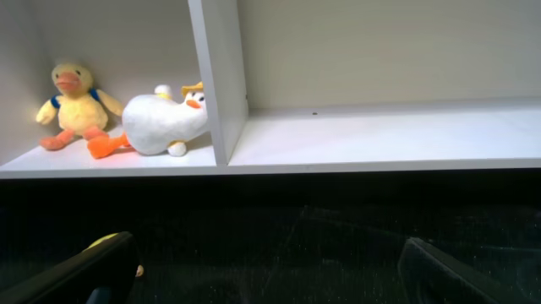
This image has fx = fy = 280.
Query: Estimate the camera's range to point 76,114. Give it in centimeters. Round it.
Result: 40cm
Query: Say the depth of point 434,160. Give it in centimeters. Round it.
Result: 30cm
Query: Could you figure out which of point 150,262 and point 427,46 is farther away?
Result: point 427,46
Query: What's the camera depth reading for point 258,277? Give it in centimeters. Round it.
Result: 29cm
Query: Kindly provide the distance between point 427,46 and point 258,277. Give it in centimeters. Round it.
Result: 41cm
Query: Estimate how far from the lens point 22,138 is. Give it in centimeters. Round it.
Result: 39cm
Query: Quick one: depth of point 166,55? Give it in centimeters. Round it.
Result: 42cm
